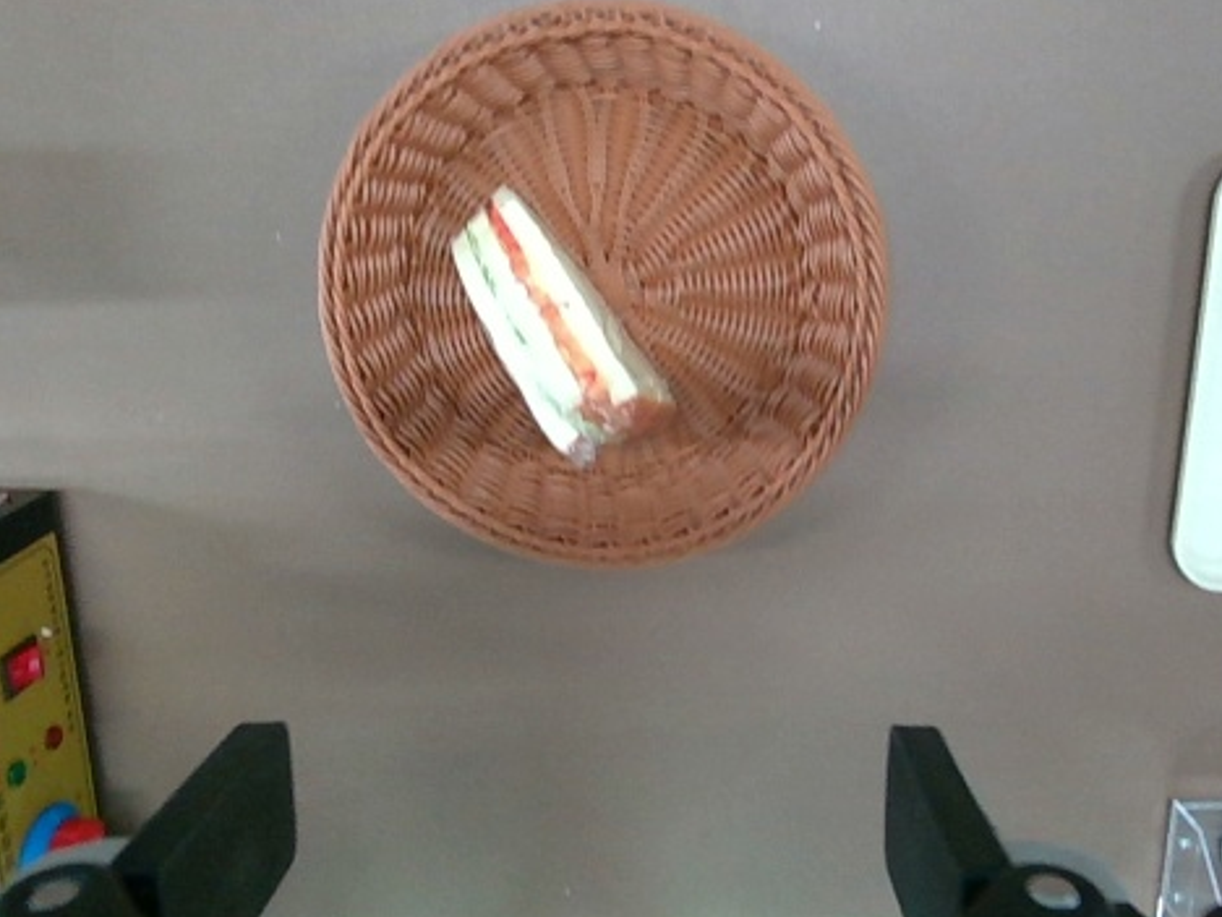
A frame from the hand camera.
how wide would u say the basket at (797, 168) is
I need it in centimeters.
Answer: ~29.2 cm
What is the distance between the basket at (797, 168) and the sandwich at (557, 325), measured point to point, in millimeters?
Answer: ~154 mm
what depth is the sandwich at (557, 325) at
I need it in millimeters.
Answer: ~489 mm
